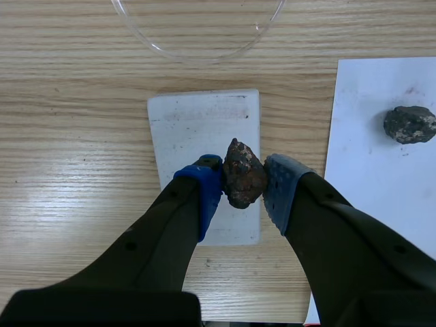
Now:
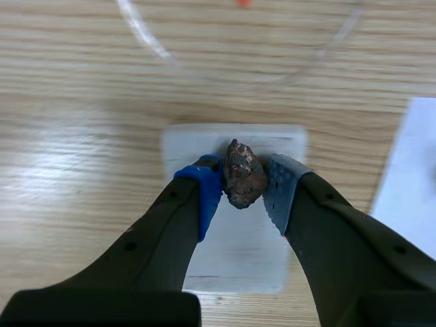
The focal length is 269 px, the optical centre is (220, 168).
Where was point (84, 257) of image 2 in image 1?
[88, 223]
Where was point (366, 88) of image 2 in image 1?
[302, 55]
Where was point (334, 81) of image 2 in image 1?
[277, 51]
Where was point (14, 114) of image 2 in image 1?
[34, 96]
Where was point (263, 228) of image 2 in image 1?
hidden
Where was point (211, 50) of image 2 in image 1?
[181, 33]
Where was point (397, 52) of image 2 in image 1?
[320, 25]
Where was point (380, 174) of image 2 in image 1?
[326, 127]
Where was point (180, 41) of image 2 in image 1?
[157, 28]
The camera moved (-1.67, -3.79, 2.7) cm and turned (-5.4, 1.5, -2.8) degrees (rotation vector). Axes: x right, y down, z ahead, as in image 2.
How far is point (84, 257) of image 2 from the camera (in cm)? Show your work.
Same point in image 1: (88, 223)
Lens distortion: small
With the camera's turn undone = (88, 223) rotated by (5.4, -1.5, 2.8) degrees = (79, 191)
Shift in y = 191 - 257 = -66 px
Pixels from centre = 191 - 168 = 23 px
Depth = (focal length * move down - pixels from centre * move ahead) / shift = (269 * (-3.79) - 23 * 2.7) / (-66) = (-1019.51 - 62.1) / (-66) = -1081.61 / (-66) = 16.4 cm
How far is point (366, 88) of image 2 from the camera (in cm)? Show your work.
Same point in image 1: (302, 55)
Lens distortion: small
With the camera's turn undone = (302, 55) rotated by (5.4, -1.5, 2.8) degrees = (304, 29)
Shift in x = 304 - 366 = -62 px
Pixels from centre = 304 - 220 = 84 px
Depth = (focal length * move right - pixels from centre * move ahead) / shift = (269 * (-1.67) - 84 * 2.7) / (-62) = (-449.23 - 226.8) / (-62) = -676.03 / (-62) = 10.9 cm
